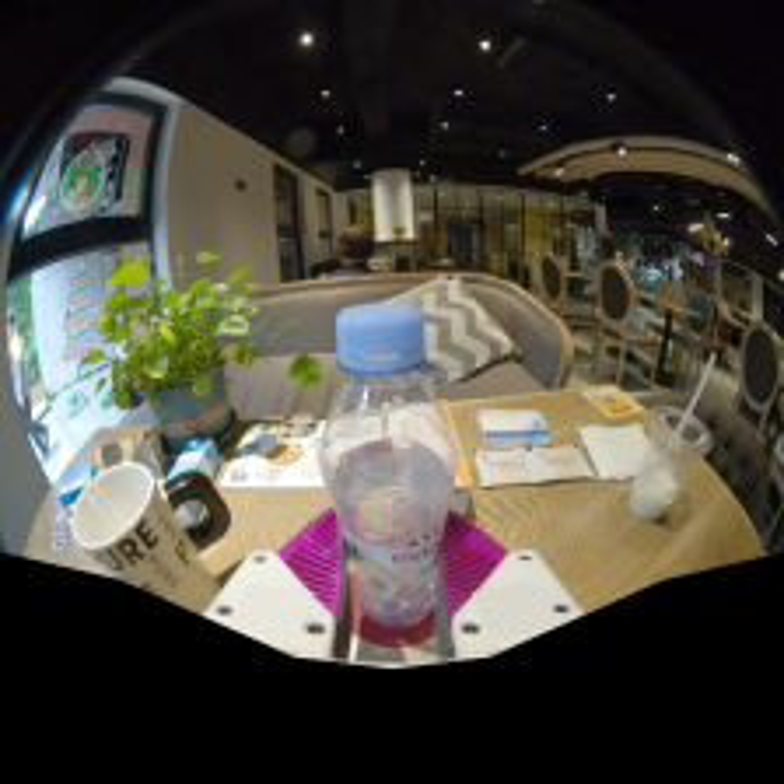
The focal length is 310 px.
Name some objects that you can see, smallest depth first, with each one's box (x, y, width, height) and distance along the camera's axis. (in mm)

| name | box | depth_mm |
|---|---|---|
| green potted plant | [84, 259, 238, 193] | 293 |
| blue and white tissue pack | [168, 438, 52, 42] | 314 |
| white napkin | [578, 424, 70, 56] | 333 |
| blue and white tissue pack | [476, 410, 77, 42] | 375 |
| printed paper menu | [220, 420, 106, 66] | 389 |
| yellow card | [584, 388, 56, 28] | 466 |
| gray zigzag pillow | [392, 276, 126, 106] | 1113 |
| wooden chair | [592, 262, 70, 126] | 1746 |
| wooden chair | [539, 256, 59, 73] | 2428 |

